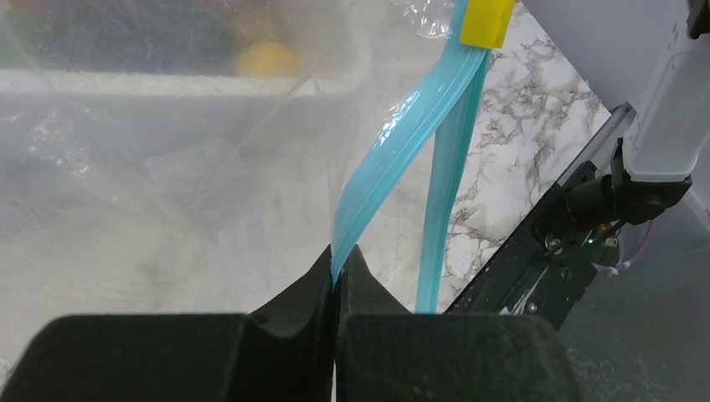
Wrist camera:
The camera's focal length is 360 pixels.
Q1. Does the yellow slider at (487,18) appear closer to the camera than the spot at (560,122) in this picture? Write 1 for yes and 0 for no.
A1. 1

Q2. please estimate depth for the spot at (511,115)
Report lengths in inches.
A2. Depth: 21.6 in.

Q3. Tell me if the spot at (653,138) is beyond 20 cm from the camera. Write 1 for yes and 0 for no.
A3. 1

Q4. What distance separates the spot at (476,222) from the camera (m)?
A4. Its depth is about 0.456 m.

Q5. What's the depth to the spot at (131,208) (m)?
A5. Close to 0.311 m.

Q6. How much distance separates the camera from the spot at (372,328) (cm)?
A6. It's 3.3 cm away.

